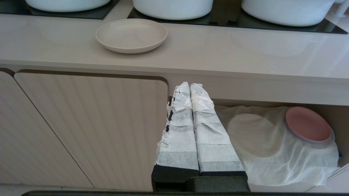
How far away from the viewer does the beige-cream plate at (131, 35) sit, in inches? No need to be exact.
21 inches.
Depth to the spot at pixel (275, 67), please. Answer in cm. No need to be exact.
46 centimetres.
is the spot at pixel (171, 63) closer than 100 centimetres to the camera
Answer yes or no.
Yes.
